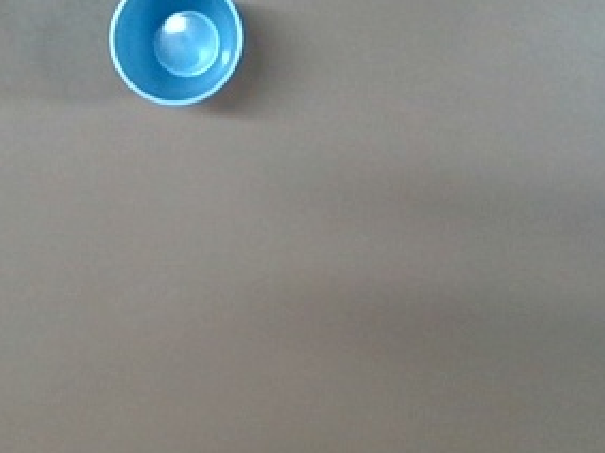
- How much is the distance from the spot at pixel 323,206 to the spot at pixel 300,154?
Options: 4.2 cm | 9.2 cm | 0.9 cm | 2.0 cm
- 4.2 cm
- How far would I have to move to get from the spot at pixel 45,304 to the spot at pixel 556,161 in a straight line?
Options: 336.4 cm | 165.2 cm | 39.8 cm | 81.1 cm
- 39.8 cm
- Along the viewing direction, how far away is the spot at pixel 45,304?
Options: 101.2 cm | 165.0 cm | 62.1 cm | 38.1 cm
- 62.1 cm
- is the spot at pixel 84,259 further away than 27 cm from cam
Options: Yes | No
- Yes
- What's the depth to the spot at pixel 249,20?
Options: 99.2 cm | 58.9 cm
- 58.9 cm
